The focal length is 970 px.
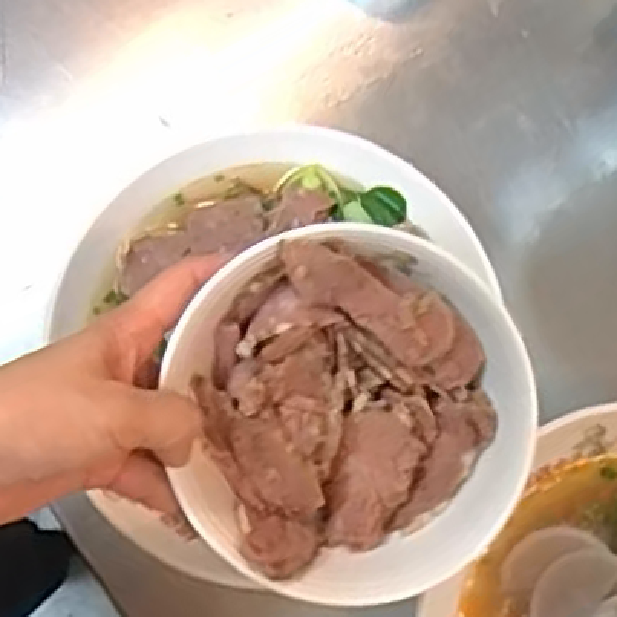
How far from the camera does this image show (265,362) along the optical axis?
38.4 cm

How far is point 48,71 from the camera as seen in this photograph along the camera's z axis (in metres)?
0.610

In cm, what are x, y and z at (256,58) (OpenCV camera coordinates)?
(-3.4, -16.4, 62.3)

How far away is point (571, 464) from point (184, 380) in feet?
0.693

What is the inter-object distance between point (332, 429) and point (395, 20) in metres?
0.334

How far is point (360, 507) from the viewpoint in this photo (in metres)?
0.404

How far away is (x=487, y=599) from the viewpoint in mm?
482

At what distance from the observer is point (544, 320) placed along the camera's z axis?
72.8 centimetres

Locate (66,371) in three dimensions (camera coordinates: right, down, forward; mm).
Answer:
(-85, 22, 344)

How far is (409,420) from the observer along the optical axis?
1.335 feet

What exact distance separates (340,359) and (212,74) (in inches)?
11.39

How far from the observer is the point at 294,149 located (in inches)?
20.39

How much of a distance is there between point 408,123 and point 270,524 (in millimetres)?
297

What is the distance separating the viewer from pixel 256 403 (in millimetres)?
381

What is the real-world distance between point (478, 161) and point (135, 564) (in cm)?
30.8

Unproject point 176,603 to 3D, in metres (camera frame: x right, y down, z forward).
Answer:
(-0.072, 0.160, 0.542)

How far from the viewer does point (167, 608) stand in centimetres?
54.2
